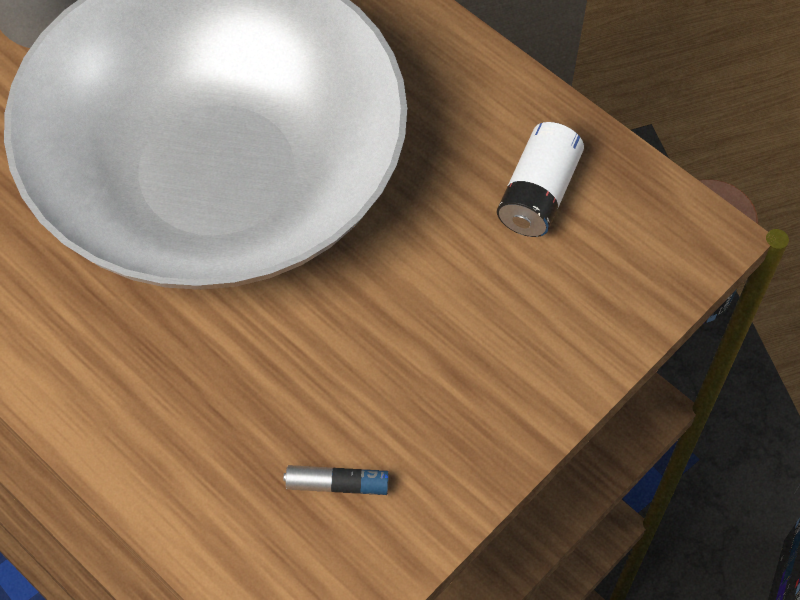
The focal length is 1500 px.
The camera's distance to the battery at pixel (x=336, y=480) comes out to 641 mm.
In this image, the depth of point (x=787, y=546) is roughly 1233 mm.
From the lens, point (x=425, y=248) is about 709 mm away.
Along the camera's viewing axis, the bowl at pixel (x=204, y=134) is 734 mm out.
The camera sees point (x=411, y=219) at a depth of 717 mm.
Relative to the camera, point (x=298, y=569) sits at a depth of 633 mm.
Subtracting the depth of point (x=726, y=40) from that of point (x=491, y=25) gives -1154 mm.
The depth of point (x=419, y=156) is 734 mm.
